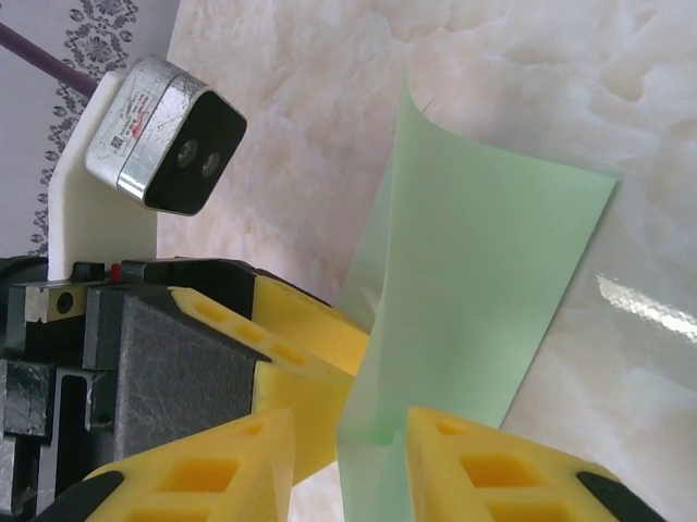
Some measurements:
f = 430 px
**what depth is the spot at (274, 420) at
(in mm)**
82 millimetres

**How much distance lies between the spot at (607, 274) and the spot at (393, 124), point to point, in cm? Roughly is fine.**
11 centimetres

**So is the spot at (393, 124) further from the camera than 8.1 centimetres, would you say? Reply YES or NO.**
YES

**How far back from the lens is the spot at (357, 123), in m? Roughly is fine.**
0.21 metres

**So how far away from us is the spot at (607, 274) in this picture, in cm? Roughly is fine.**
12 centimetres

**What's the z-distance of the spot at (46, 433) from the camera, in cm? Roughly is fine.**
11 centimetres

